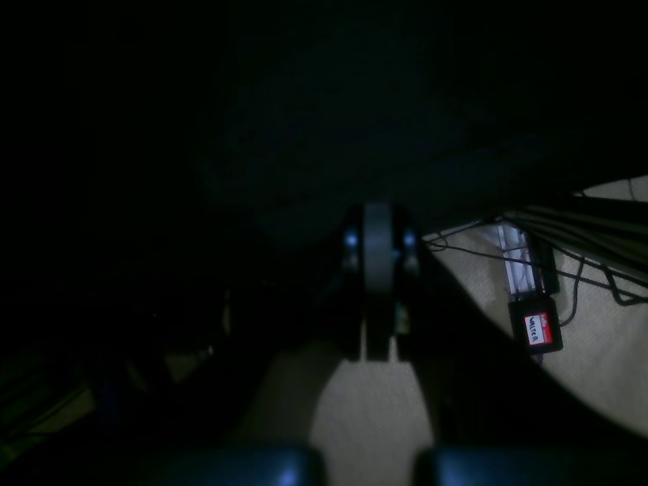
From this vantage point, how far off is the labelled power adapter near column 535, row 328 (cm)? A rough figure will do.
82 centimetres

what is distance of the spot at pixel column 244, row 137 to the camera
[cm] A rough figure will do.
18 centimetres

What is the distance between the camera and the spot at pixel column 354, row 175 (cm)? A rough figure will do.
17 centimetres

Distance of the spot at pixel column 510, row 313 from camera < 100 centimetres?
yes

